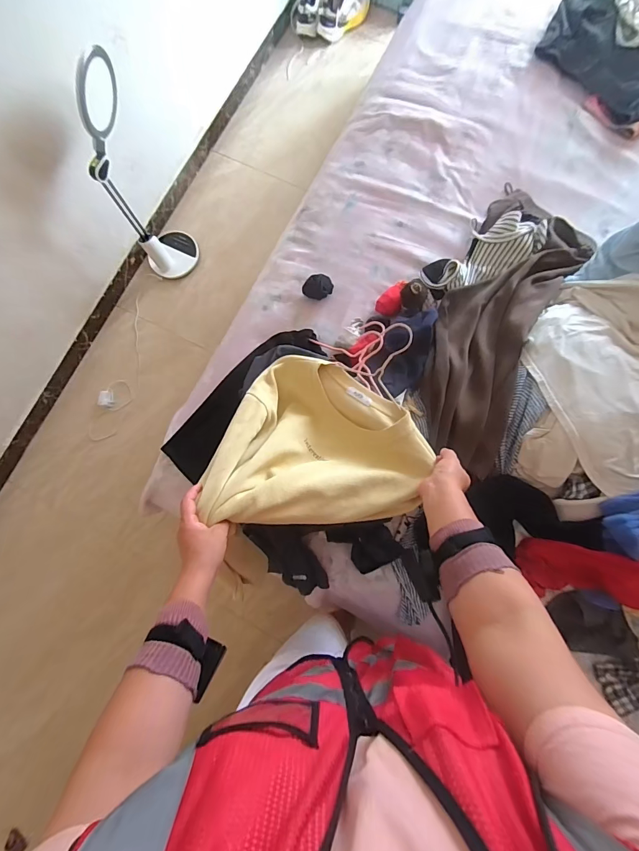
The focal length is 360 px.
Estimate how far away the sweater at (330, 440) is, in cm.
66.1
